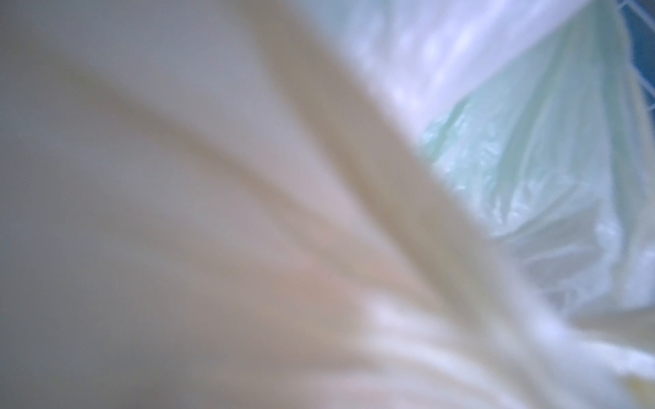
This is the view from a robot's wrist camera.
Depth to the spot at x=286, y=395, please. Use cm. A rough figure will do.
I'd say 12 cm.
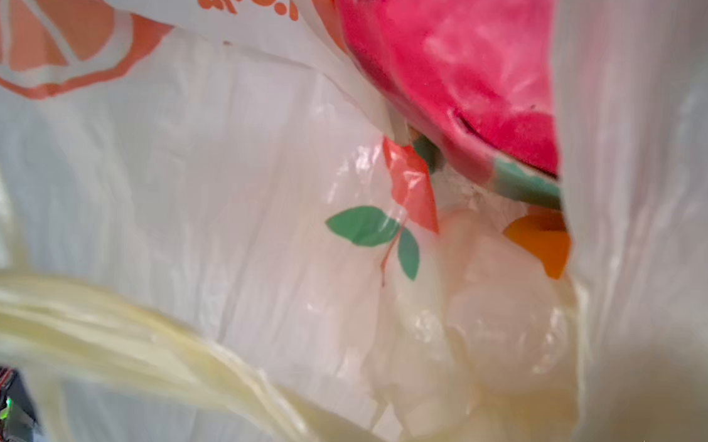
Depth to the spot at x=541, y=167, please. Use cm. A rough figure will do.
I'd say 9 cm.
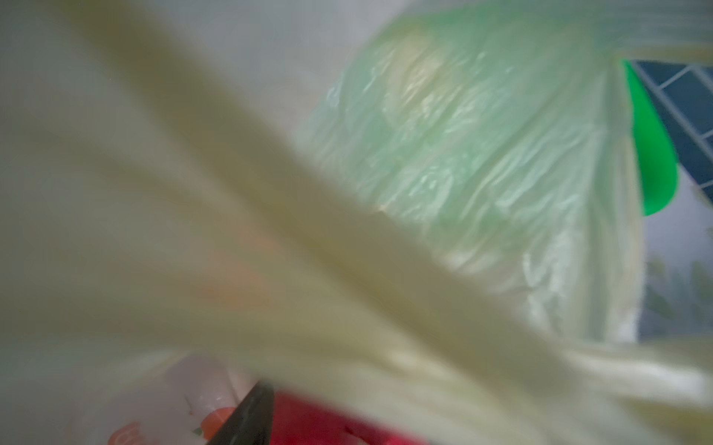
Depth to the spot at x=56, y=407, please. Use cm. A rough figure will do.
I'd say 17 cm.
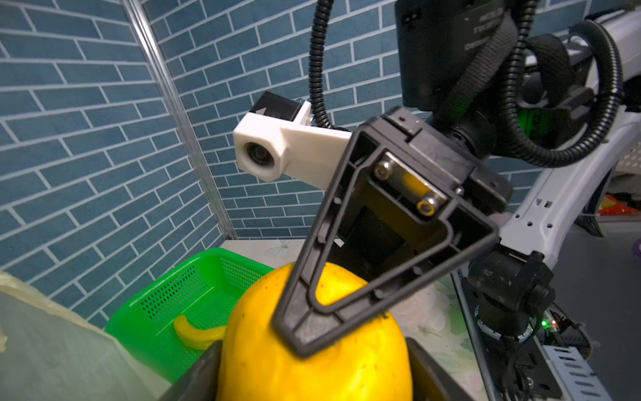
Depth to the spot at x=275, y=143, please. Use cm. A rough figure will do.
I'd say 12 cm.
